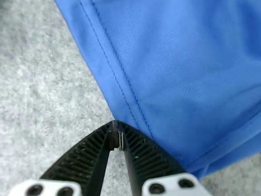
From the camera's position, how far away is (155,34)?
0.361ft

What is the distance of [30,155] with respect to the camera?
0.136 metres

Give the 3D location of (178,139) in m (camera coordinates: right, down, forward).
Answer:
(0.035, 0.029, 0.122)

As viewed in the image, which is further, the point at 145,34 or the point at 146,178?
the point at 145,34

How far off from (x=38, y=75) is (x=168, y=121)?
91mm

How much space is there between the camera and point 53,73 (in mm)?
123

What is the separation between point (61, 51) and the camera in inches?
4.72

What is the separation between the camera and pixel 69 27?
113 millimetres

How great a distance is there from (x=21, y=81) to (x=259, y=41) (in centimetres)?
15.0

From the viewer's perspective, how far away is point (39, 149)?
0.440ft

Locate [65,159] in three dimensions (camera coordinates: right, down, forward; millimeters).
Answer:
(-29, 31, 90)

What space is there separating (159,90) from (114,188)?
0.257 feet

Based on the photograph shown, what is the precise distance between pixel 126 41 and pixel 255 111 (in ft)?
0.299

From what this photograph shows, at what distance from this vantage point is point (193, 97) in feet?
0.382

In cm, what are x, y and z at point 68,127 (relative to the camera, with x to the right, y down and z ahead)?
(-4.0, 2.2, 12.9)

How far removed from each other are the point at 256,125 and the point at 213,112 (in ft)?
0.089

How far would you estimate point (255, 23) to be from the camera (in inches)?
4.21

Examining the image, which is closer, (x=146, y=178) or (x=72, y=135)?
(x=146, y=178)

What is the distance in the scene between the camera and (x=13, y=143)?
0.135 m

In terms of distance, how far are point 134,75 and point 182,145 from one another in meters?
0.056
